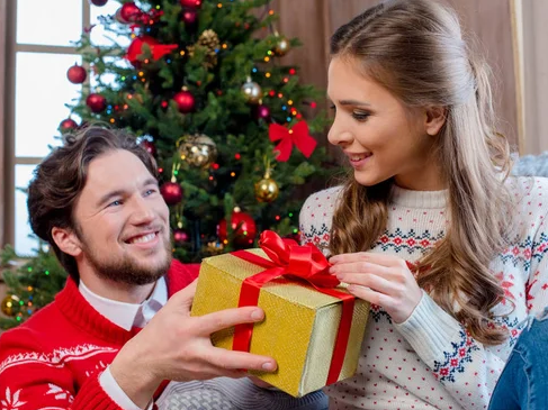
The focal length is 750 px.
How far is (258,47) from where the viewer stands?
259 centimetres

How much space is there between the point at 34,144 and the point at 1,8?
619mm

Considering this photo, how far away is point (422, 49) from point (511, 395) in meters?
0.59

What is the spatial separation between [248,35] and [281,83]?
228mm

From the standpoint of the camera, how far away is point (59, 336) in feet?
5.06

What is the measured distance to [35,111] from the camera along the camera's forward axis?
3.45 m

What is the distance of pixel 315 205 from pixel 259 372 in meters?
0.54

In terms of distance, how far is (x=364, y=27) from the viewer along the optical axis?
1.32m

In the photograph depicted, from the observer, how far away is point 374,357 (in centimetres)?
132

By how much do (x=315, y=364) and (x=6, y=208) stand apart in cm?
267

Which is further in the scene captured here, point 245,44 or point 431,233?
point 245,44

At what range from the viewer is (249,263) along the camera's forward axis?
1169 mm

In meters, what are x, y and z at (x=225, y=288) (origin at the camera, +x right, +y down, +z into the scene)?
(-0.07, 0.12, 1.09)

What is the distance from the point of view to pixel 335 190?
1.55m

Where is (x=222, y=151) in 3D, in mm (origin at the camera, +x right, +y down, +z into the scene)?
(-175, -183, 2528)

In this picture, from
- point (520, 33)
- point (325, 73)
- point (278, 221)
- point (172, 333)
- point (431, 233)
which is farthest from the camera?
point (325, 73)

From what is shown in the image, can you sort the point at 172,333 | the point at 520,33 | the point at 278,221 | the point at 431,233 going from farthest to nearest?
the point at 278,221, the point at 520,33, the point at 431,233, the point at 172,333

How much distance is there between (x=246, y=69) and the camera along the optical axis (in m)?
2.55

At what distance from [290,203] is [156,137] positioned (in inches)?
21.1

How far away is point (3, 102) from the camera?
10.9ft

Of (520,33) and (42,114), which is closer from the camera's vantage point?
(520,33)

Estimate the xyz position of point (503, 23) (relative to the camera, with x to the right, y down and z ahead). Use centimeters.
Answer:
(71, -56, 231)

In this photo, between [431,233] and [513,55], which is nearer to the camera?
[431,233]
